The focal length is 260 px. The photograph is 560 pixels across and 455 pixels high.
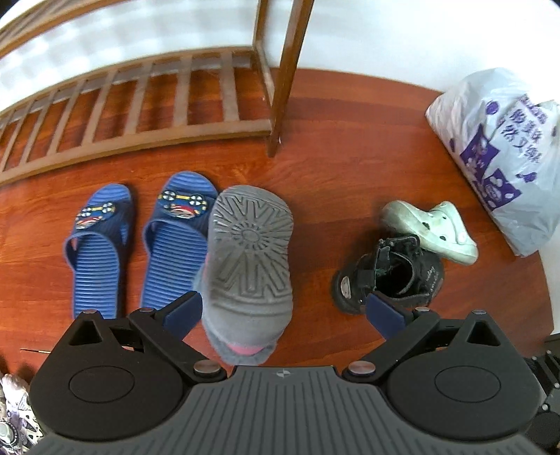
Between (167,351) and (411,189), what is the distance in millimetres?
424

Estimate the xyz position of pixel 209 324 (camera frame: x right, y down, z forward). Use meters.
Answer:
(-0.057, 0.071, 0.180)

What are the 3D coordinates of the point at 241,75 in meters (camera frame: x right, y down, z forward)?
(-0.085, -0.291, 0.433)

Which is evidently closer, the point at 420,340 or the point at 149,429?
the point at 149,429

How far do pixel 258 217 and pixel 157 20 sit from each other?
1.280ft

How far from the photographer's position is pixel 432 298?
0.292 meters

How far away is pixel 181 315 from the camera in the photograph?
10.5 cm

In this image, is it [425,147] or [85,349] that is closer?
[85,349]

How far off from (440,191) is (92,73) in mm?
680

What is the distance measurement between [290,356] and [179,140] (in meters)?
0.291

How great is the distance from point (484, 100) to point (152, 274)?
536mm

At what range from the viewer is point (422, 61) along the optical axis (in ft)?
1.536

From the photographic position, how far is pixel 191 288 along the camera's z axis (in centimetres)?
26.3

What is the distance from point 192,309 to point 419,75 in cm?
69.0

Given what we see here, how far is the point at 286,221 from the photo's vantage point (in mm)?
276

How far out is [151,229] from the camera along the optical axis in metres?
0.272

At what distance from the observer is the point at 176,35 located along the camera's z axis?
1.106 ft

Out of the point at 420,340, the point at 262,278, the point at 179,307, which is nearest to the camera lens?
the point at 420,340

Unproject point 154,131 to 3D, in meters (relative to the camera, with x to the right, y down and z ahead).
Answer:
(-0.169, -0.126, 0.291)

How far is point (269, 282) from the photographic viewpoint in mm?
200

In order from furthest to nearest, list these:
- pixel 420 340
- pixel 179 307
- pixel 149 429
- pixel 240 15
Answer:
pixel 240 15
pixel 179 307
pixel 420 340
pixel 149 429

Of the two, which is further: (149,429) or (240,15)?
(240,15)

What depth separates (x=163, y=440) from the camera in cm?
3.3
